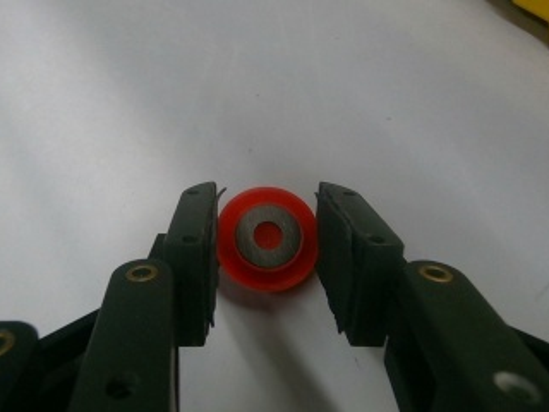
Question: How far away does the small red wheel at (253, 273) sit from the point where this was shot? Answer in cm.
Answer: around 9.3 cm

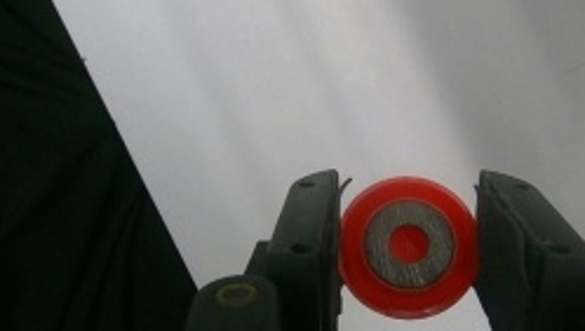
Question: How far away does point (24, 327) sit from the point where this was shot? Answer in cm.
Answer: around 35.8 cm

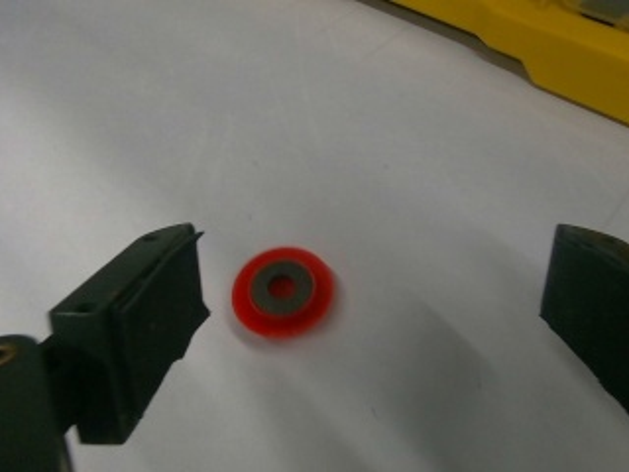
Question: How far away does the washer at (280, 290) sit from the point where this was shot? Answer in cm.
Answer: around 12.4 cm

